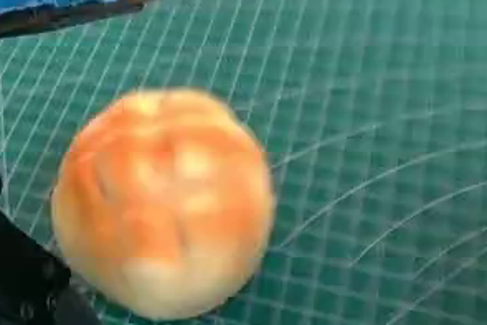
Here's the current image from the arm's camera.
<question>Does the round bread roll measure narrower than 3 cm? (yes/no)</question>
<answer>No</answer>
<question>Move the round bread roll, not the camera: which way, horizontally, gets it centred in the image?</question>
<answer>Right</answer>
